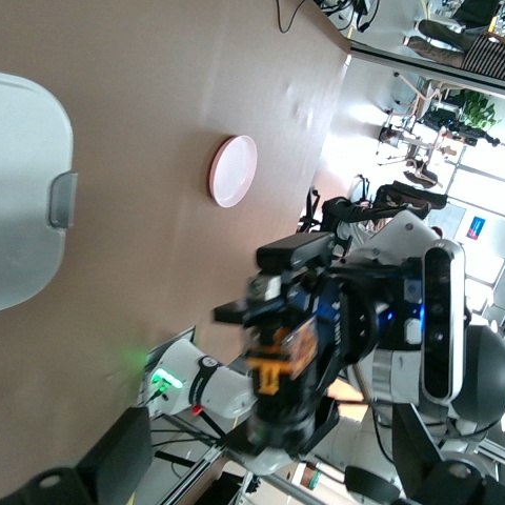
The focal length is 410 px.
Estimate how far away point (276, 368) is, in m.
0.215
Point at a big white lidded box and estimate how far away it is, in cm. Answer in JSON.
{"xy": [3, 196], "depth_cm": 38.2}
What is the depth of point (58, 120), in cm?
40.4
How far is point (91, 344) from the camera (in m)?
0.798
